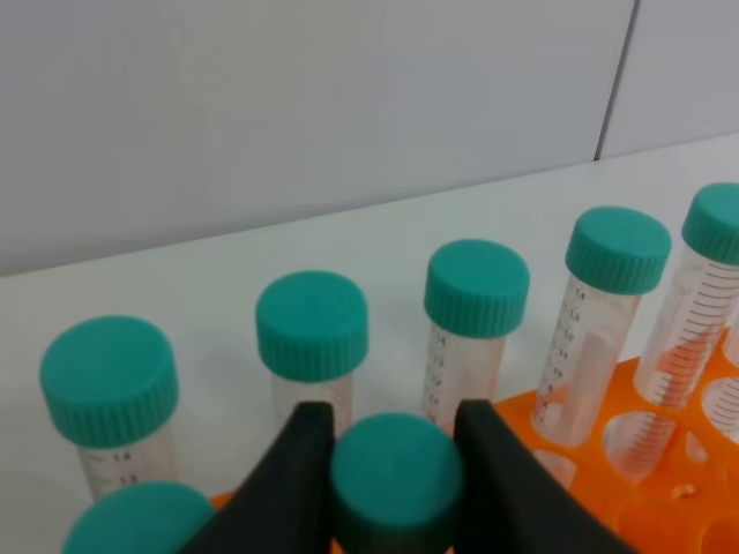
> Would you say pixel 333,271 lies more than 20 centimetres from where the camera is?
yes
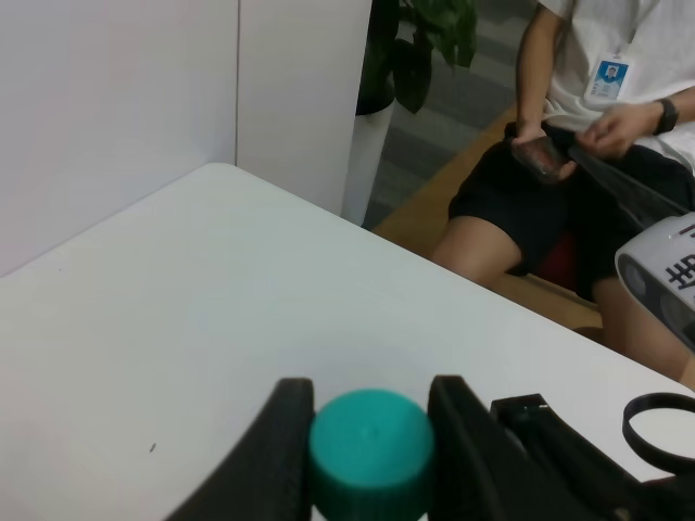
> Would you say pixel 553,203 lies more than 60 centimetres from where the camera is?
yes
